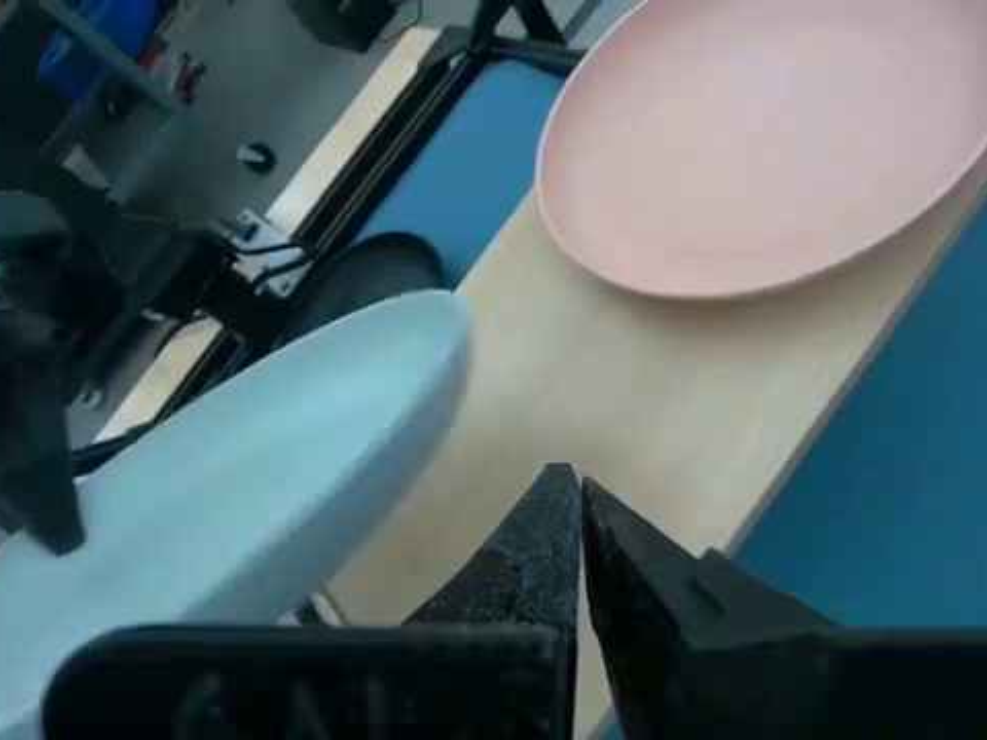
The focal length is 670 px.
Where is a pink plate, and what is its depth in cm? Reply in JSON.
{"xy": [772, 124], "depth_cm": 31.2}
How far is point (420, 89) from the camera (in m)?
0.724
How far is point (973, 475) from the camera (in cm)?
33.1
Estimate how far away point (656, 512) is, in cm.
25.4
